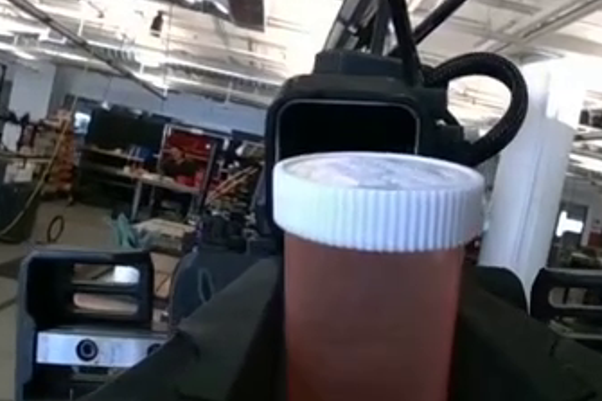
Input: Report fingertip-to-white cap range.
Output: Around 4.4 cm
